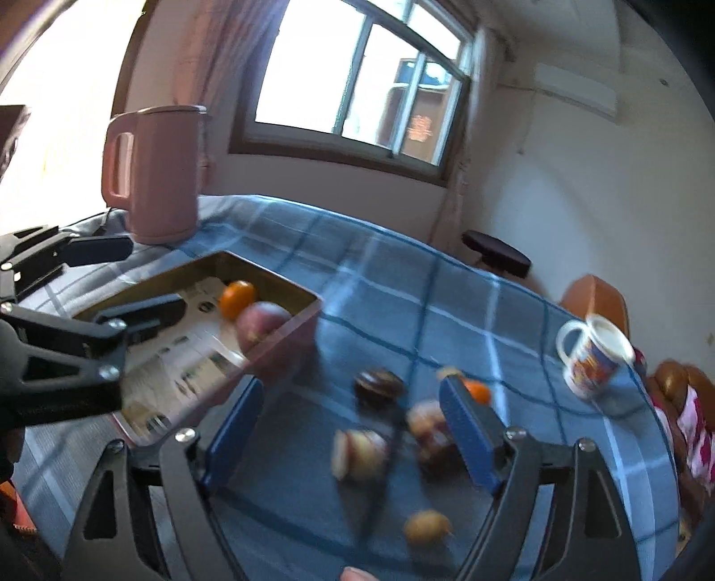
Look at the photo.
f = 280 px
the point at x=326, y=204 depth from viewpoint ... 1.50 m.
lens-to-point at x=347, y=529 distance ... 0.13 m.
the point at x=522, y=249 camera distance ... 2.07 m.
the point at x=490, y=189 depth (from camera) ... 2.15 m.
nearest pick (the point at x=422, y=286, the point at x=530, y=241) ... The point at x=422, y=286.
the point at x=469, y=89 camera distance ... 1.62 m.
